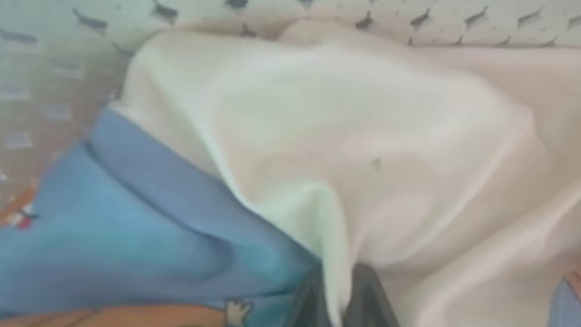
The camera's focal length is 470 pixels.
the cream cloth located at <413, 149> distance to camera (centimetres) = 11
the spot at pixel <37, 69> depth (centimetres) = 12
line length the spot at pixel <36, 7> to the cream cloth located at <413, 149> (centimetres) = 8
